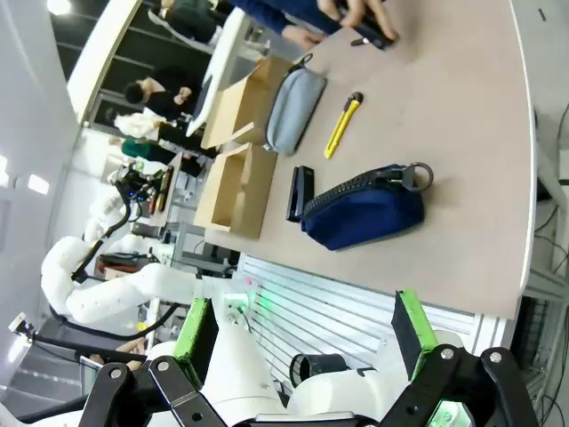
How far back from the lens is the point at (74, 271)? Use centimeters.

Roughly 92.0 cm.

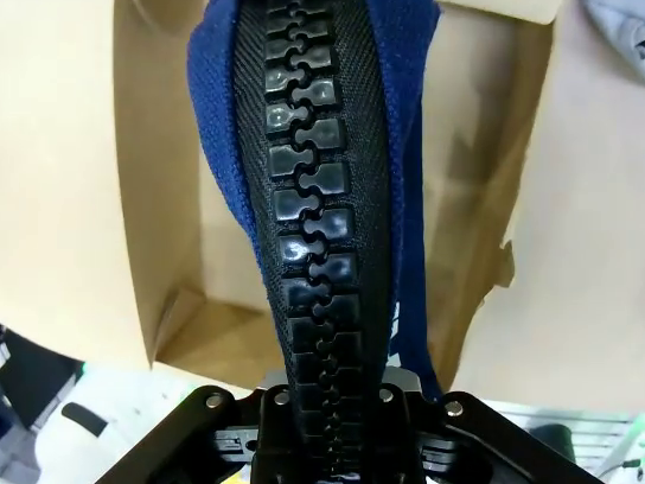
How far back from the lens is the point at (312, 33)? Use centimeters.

Roughly 6.2 cm.

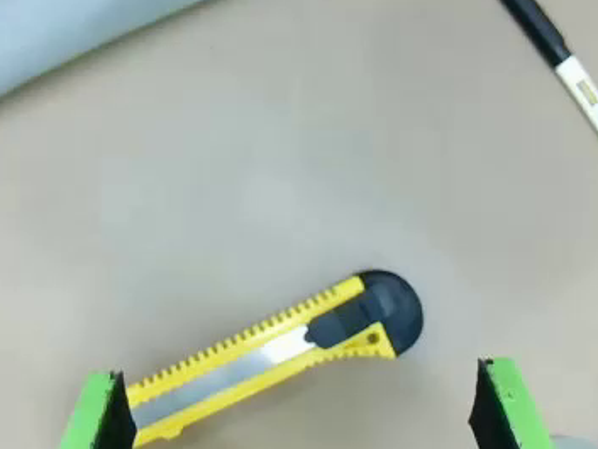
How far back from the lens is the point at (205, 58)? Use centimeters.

Roughly 25.2 cm.

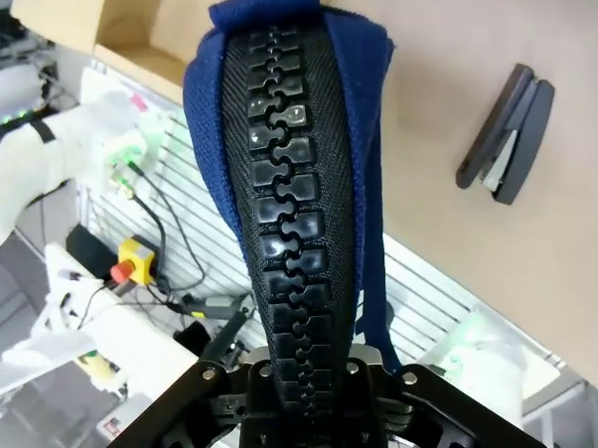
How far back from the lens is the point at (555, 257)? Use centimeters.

Roughly 29.8 cm.

